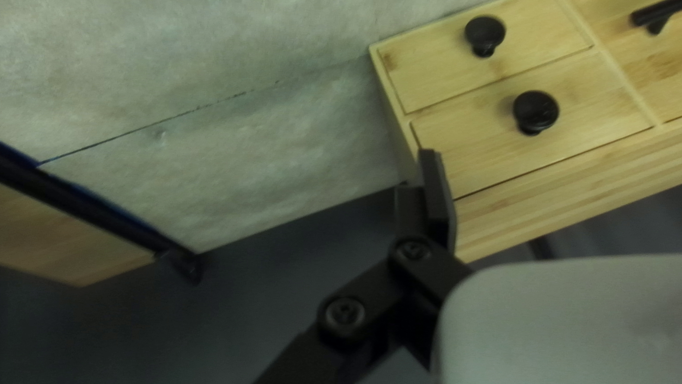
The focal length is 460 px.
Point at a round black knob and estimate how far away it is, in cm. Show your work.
Location: (483, 27)
Edge pixels: (470, 43), (503, 25)
Size in pixels = √((503 - 470)² + (43 - 25)²) = 38 px
Real size ≈ 2.9 cm
Depth = focal length × real size / size in pixels = 460 × 2.9 / 38 = 35.1 cm
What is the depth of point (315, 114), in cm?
45.9
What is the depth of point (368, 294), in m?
0.10
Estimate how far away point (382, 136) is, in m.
0.54
